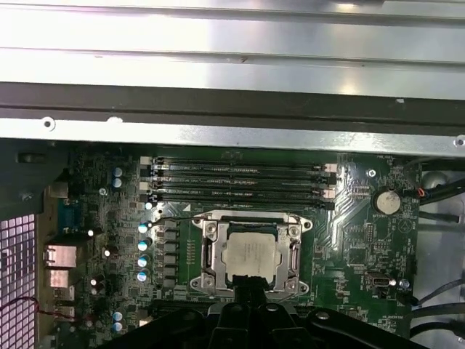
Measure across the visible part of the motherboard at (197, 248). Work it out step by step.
Real span ≈ 30.7 cm
Opposite edges: (47, 245), (415, 253)
Span in the image = √((415 - 47)² + (253 - 245)²) = 368 px
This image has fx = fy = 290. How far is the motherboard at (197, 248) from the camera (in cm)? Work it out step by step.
Depth = focal length · real span / span in the image = 290 · 30.7 / 368 = 24.2 cm
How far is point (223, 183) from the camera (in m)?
0.247
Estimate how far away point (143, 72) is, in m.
0.268
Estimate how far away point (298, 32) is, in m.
0.266
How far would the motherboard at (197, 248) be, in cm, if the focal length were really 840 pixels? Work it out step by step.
Depth = focal length · real span / span in the image = 840 · 30.7 / 368 = 70.1 cm
